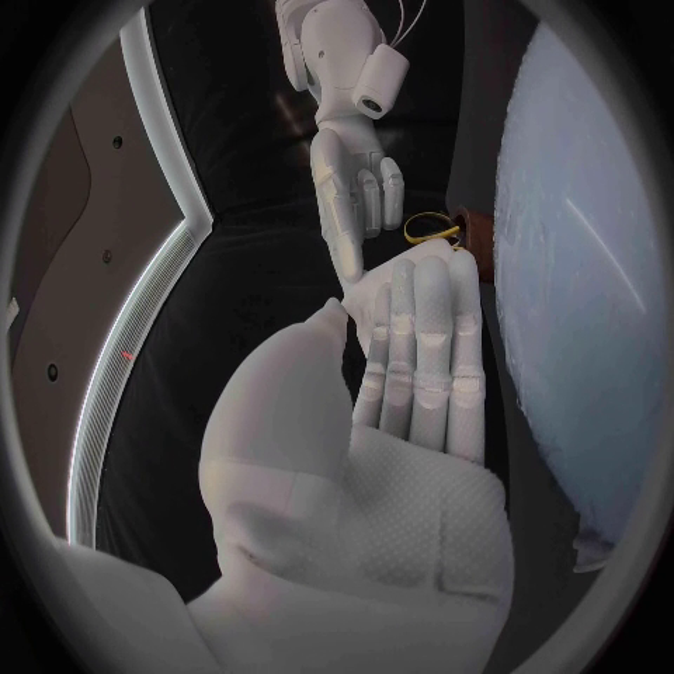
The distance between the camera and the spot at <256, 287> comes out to 862 millimeters.
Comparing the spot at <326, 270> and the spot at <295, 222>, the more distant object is the spot at <295, 222>.
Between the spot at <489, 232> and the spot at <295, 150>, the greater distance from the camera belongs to the spot at <295, 150>.
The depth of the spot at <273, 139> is 823 millimeters.
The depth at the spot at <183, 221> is 954 millimeters.
